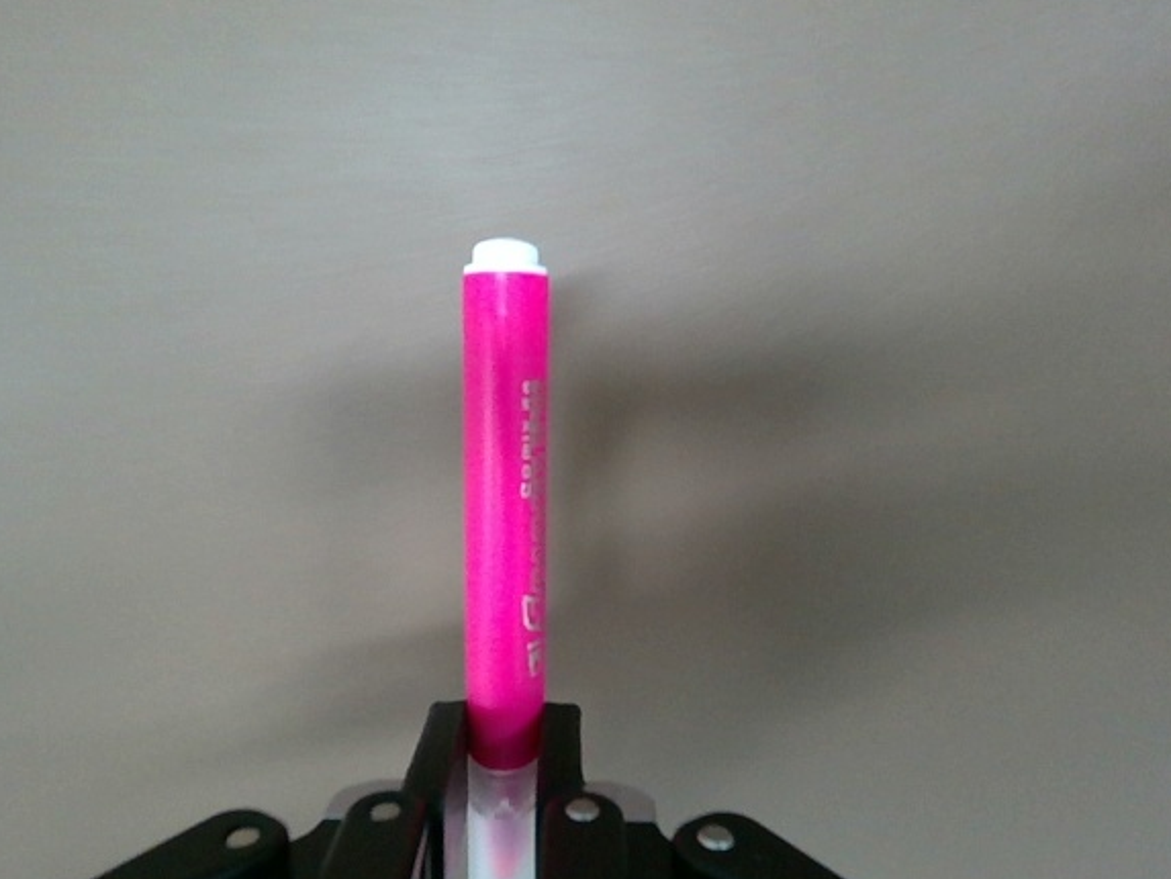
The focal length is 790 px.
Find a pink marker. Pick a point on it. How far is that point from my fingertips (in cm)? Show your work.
Where the fingertips would meet: pixel (502, 752), depth ≈ 16.4 cm
Pink marker: pixel (507, 285), depth ≈ 13.6 cm
Ahead = object depth - fingertip depth = 13.6 - 16.4 = -2.8 cm
Right of the fingertips ≈ 0.3 cm
Down from the fingertips ≈ -9.1 cm
Distance = √(ahead² + right² + down²) = √((-2.8)² + 0.3² + (-9.1)²) = 9.5 cm
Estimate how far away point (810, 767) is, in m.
0.22
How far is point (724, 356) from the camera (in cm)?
19.5
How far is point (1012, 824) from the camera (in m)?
0.23
